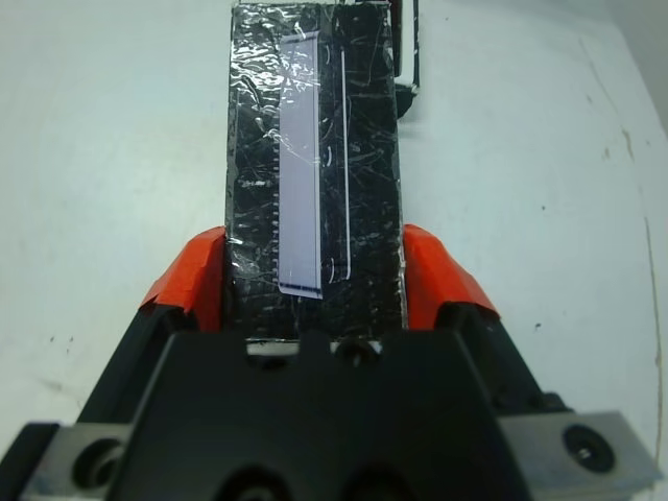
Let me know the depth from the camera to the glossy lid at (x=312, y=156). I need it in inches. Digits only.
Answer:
4.6
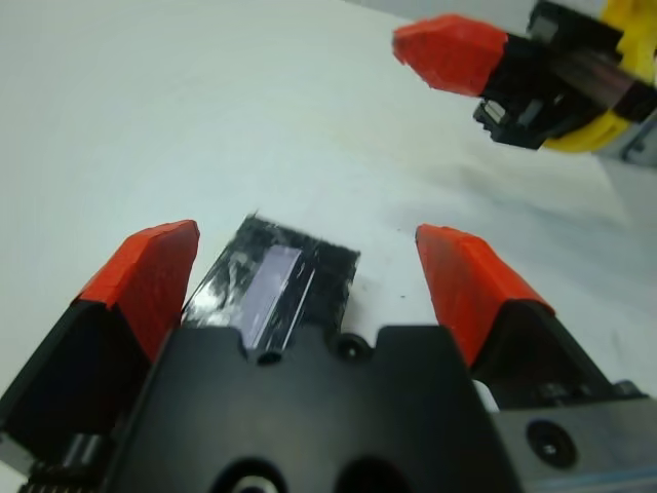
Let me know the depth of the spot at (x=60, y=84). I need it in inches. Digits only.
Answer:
15.2
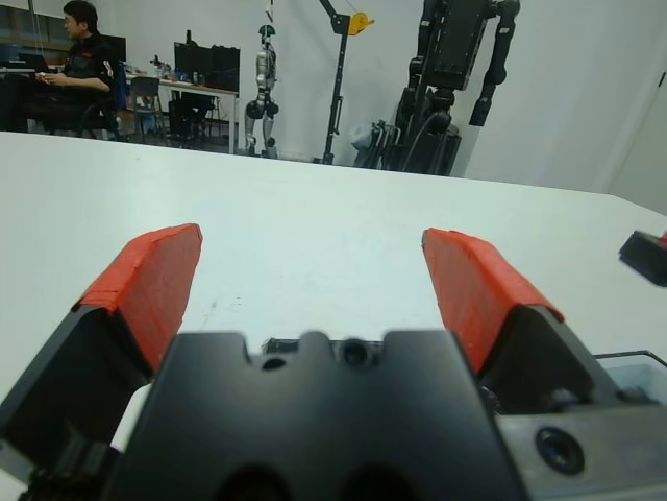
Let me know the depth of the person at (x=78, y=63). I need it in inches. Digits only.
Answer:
85.9
